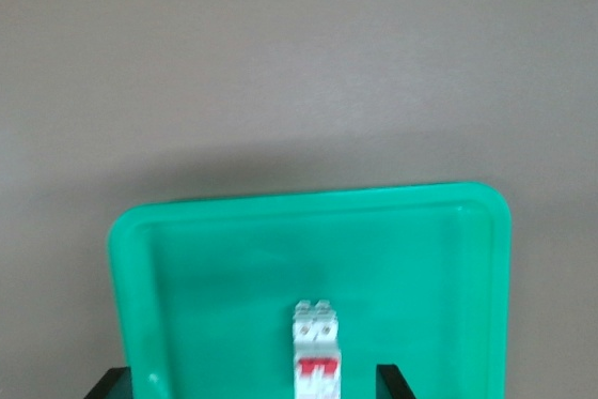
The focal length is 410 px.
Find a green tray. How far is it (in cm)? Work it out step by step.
Position in the image: (408, 262)
Opposite edges: (125, 345), (506, 320)
Apparent size = sqrt((506 - 125)^2 + (345 - 320)^2) = 382 px
True size ≈ 33.9 cm
Depth = focal length * true size / apparent size = 410 * 33.9 / 382 = 36.4 cm
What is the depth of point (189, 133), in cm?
35.3
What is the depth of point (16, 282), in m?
0.382
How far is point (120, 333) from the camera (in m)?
0.391
